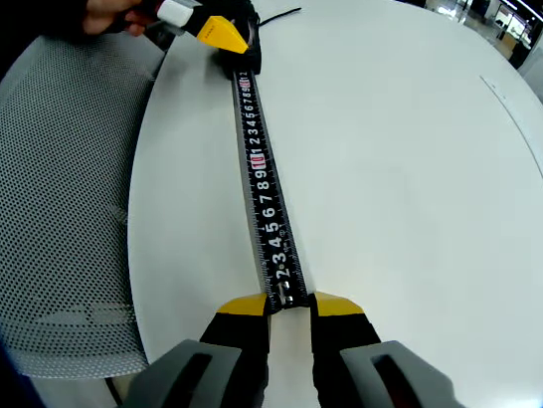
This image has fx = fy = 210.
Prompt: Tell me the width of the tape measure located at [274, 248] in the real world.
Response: I'd put it at 2.4 centimetres.

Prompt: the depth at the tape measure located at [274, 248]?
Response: It's about 12.9 centimetres away.

